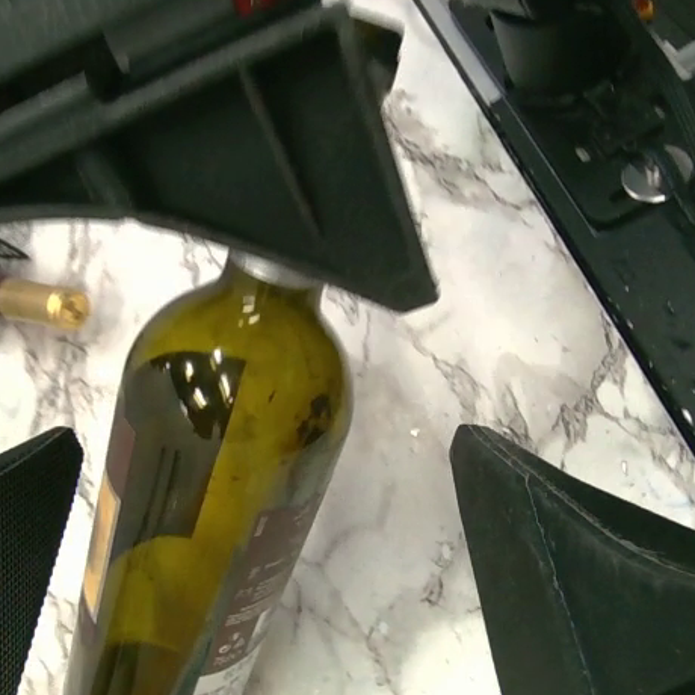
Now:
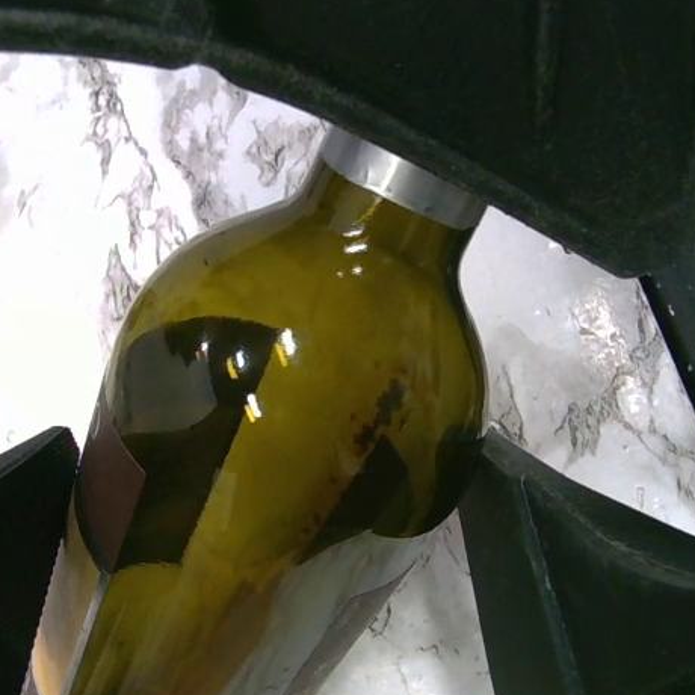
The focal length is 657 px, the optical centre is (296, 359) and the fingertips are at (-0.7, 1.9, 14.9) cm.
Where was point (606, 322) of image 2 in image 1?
[580, 340]
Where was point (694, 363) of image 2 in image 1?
[653, 360]
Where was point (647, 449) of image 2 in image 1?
[624, 430]
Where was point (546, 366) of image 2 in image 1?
[539, 379]
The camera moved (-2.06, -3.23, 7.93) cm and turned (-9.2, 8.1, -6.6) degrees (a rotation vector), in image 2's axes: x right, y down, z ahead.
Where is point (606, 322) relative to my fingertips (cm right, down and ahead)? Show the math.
In image 1: (580, 340)
Lens distortion: small
Without the rotation = (580, 340) rotated by (9.2, -8.1, 6.6) degrees = (485, 263)
Parallax in x = 485 - 606 = -121 px
Pixels from centre = 485 - 296 = 189 px
Depth = (focal length × move right - pixels from centre × move ahead) / parallax = (657 × (-2.06) - 189 × 7.93) / (-121) = (-1353.42 - 1498.77) / (-121) = -2852.19 / (-121) = 23.6 cm
Right of the camera = (x - centre x) × depth / focal length = (606 - 296) × 23.6 / 657 = 11.1 cm
Down from the camera = (y - centre y) × depth / focal length = (322 - 359) × 23.6 / 657 = -1.3 cm
From the fingertips = (right, down, depth) - fingertips = (11.1, -1.3, 23.6) - (-0.7, 1.9, 14.9) = (11.8, -3.2, 8.7) cm
Would closing now pinch that exact spot? no
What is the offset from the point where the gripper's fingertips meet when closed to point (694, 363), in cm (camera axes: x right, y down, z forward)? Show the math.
In image 1: (653, 360)
Lens distortion: small
Without the rotation = (653, 360) rotated by (9.2, -8.1, 6.6) degrees = (546, 291)
Parallax in x = 546 - 694 = -148 px
Pixels from centre = 546 - 296 = 250 px
Depth = (focal length × move right - pixels from centre × move ahead) / parallax = (657 × (-2.06) - 250 × 7.93) / (-148) = (-1353.42 - 1982.5) / (-148) = -3335.92 / (-148) = 22.5 cm
Right of the camera ≈ 13.8 cm
Down from the camera ≈ 0.1 cm
From the fingertips = (right, down, depth) - fingertips = (13.8, 0.1, 22.5) - (-0.7, 1.9, 14.9) = (14.5, -1.8, 7.6) cm
Would closing now pinch that exact spot? no
